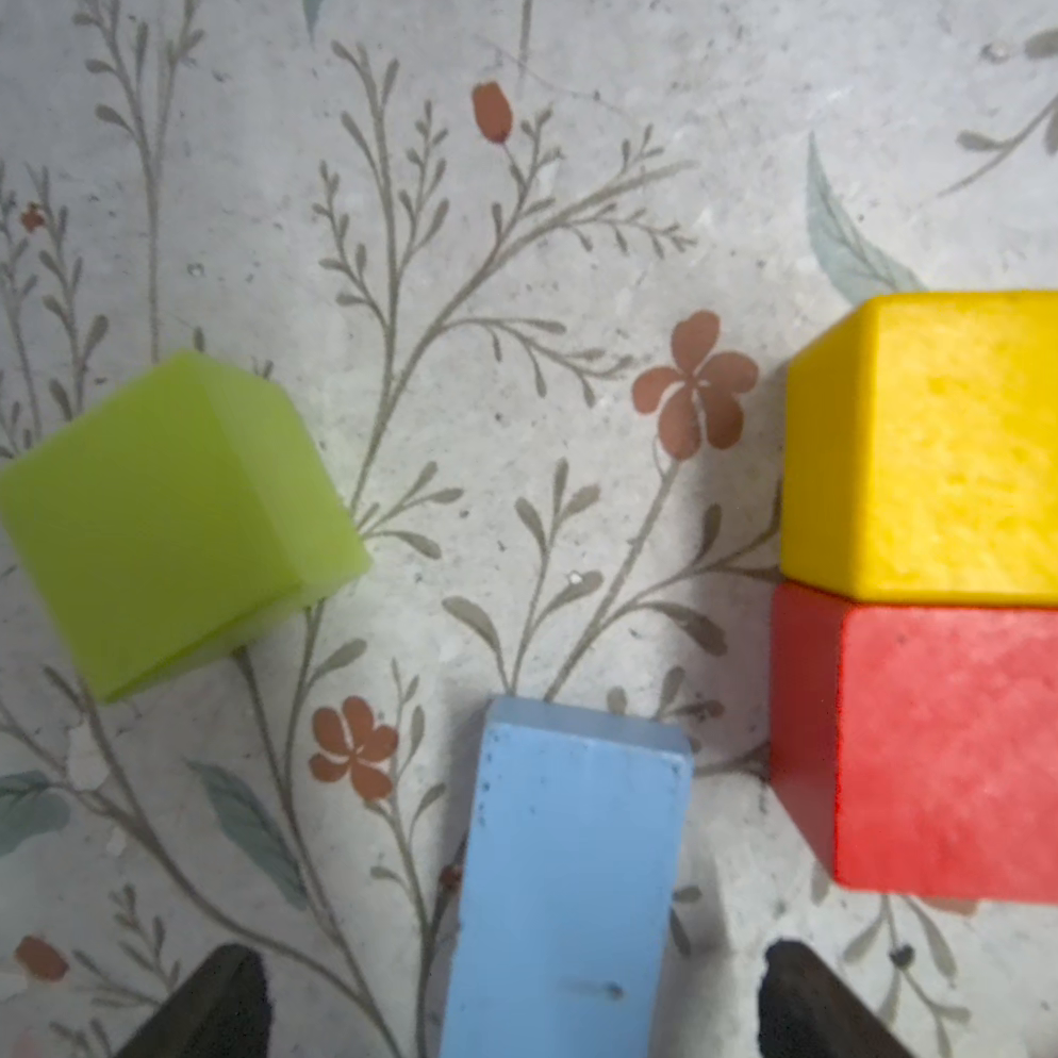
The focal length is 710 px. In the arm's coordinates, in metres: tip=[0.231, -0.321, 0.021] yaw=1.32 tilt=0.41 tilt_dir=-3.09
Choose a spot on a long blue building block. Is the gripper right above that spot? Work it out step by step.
Long blue building block: pixel (565, 939)
Going straight down, the gripper lands at: (535, 956)
Offset right in the image ≈ 0.003 m
Offset up in the image ≈ 0.003 m
Image right, in the arm's axes = (cos(yaw), sin(yaw)) = (cos(1.32), sin(1.32)) = (0.248, 0.969)
Image up, in the arm's axes = (-sin(yaw), cos(yaw)) = (-0.969, 0.248)
Move = offset right · image right + offset up · image up = 0.003 · (0.248, 0.969) + 0.003 · (-0.969, 0.248) = (-0.002, 0.004) m
Target = tip + move = (0.231, -0.321) + (-0.002, 0.004) = (0.229, -0.317) m
Distance to move = √((-0.002)² + 0.004²) = 0.004 m
Lined up (within 0.02 m)? 0.004 < 0.02, so yes
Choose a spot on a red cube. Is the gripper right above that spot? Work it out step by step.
Red cube: pixel (964, 737)
Going straight down, the gripper lands at: (535, 956)
Offset right in the image ≈ 0.050 m
Offset up in the image ≈ 0.034 m
Image right, in the arm's axes = (cos(yaw), sin(yaw)) = (cos(1.32), sin(1.32)) = (0.248, 0.969)
Image up, in the arm's axes = (-sin(yaw), cos(yaw)) = (-0.969, 0.248)
Move = offset right · image right + offset up · image up = 0.050 · (0.248, 0.969) + 0.034 · (-0.969, 0.248) = (-0.021, 0.057) m
Target = tip + move = (0.231, -0.321) + (-0.021, 0.057) = (0.210, -0.264) m
Distance to move = √((-0.021)² + 0.057²) = 0.061 m
Lined up (within 0.02 m)? 0.061 ≥ 0.02, so no
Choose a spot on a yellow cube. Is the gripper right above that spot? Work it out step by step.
Yellow cube: pixel (975, 449)
Going straight down, the gripper lands at: (535, 956)
Offset right in the image ≈ 0.050 m
Offset up in the image ≈ 0.064 m
Image right, in the arm's axes = (cos(yaw), sin(yaw)) = (cos(1.32), sin(1.32)) = (0.248, 0.969)
Image up, in the arm's axes = (-sin(yaw), cos(yaw)) = (-0.969, 0.248)
Move = offset right · image right + offset up · image up = 0.050 · (0.248, 0.969) + 0.064 · (-0.969, 0.248) = (-0.050, 0.064) m
Target = tip + move = (0.231, -0.321) + (-0.050, 0.064) = (0.181, -0.257) m
Distance to move = √((-0.050)² + 0.064²) = 0.081 m
Lined up (within 0.02 m)? 0.081 ≥ 0.02, so no
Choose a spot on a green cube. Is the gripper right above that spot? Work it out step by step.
Green cube: pixel (177, 518)
Going straight down, the gripper lands at: (535, 956)
Offset right in the image ≈ -0.042 m
Offset up in the image ≈ 0.057 m
Image right, in the arm's axes = (cos(yaw), sin(yaw)) = (cos(1.32), sin(1.32)) = (0.248, 0.969)
Image up, in the arm's axes = (-sin(yaw), cos(yaw)) = (-0.969, 0.248)
Move = offset right · image right + offset up · image up = -0.042 · (0.248, 0.969) + 0.057 · (-0.969, 0.248) = (-0.066, -0.027) m
Target = tip + move = (0.231, -0.321) + (-0.066, -0.027) = (0.165, -0.348) m
Distance to move = √((-0.066)² + (-0.027)²) = 0.071 m
Lined up (within 0.02 m)? 0.071 ≥ 0.02, so no
